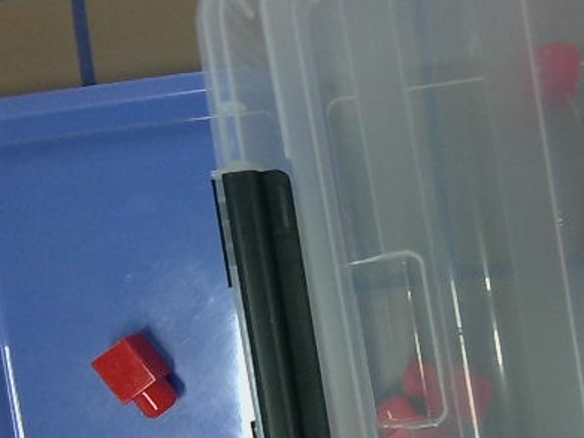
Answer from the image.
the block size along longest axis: 2 inches
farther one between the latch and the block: the block
